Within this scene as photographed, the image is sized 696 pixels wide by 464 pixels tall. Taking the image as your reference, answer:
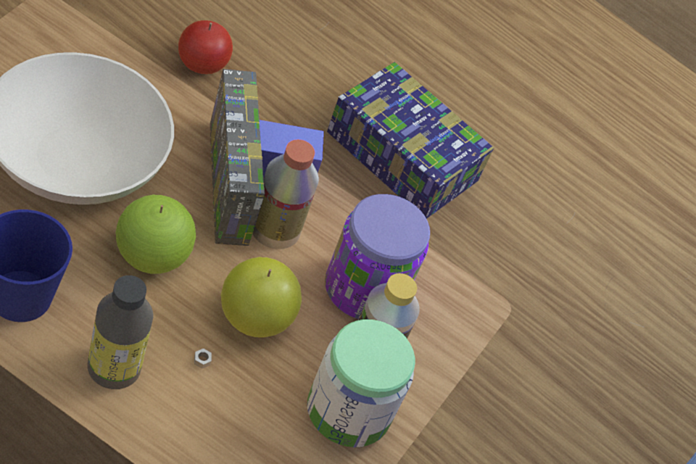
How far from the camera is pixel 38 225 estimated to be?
144.8 centimetres

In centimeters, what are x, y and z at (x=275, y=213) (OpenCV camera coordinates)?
(-7.6, -1.9, 154.2)

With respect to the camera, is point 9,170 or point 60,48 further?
point 60,48

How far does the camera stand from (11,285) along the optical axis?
1.390 meters

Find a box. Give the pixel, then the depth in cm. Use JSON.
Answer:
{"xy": [236, 158], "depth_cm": 152.9}

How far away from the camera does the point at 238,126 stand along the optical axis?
5.105 ft

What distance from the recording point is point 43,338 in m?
1.455

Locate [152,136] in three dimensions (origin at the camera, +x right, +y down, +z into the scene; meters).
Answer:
(-0.211, -0.103, 1.604)

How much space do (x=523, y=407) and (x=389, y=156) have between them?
0.318 meters

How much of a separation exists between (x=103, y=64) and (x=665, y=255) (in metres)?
0.673

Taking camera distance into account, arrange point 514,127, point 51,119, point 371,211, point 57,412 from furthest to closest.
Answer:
point 57,412 → point 514,127 → point 51,119 → point 371,211

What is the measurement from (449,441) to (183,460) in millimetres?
271

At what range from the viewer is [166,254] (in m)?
1.484

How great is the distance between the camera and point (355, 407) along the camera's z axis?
1.398 metres

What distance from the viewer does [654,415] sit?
1.572m

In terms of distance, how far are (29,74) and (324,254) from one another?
0.371 m

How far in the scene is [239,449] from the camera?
143.1 cm

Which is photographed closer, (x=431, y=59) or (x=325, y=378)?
(x=325, y=378)
